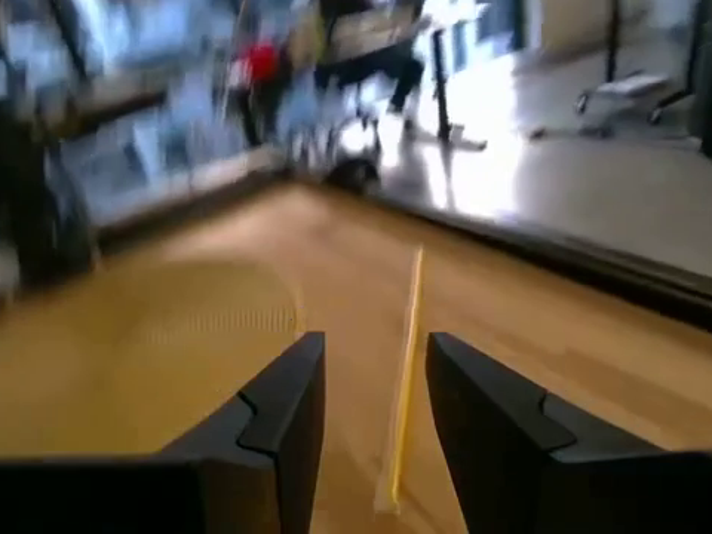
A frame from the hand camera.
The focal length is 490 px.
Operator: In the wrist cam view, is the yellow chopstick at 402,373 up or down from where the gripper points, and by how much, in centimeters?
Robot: down: 13.0
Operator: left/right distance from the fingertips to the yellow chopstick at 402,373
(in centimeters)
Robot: right: 3.5
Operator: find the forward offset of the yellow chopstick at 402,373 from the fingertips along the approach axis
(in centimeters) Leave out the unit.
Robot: 19.4
